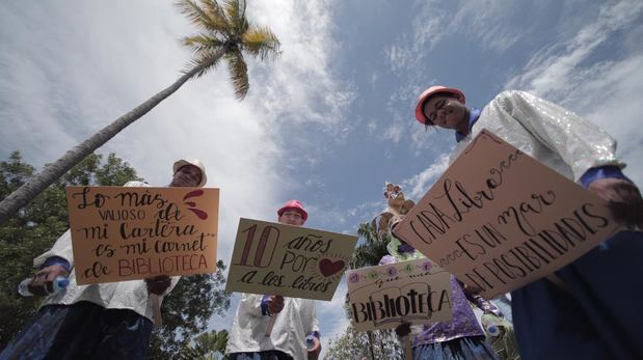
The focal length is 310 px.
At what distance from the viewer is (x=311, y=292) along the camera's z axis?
2.54 meters

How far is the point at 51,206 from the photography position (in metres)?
11.5

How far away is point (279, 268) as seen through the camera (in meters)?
2.40

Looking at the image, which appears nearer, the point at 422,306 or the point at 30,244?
the point at 422,306

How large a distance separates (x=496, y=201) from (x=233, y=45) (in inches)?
377

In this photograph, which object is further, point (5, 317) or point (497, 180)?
point (5, 317)

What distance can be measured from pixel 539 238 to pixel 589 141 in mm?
428

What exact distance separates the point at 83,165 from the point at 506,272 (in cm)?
1567

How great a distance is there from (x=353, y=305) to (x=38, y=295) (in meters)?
2.18

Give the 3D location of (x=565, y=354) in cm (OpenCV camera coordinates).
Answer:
(92, 65, 116)

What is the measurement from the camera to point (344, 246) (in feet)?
8.04

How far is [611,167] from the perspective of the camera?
44.5 inches

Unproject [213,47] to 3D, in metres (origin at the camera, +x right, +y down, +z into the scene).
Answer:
(-3.16, -3.89, 9.02)

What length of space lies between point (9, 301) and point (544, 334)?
1365cm

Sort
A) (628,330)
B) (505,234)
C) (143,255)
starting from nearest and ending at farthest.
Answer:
(628,330) < (505,234) < (143,255)

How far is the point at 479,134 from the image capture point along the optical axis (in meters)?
1.26

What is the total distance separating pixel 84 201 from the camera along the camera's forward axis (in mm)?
2059

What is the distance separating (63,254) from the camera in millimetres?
2135

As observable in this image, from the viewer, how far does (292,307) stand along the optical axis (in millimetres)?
3037

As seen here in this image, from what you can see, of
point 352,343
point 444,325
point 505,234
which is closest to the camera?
point 505,234

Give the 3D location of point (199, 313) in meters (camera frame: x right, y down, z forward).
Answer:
(-5.29, 5.84, 13.43)

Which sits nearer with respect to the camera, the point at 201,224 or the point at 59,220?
the point at 201,224

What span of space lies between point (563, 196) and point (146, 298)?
264cm
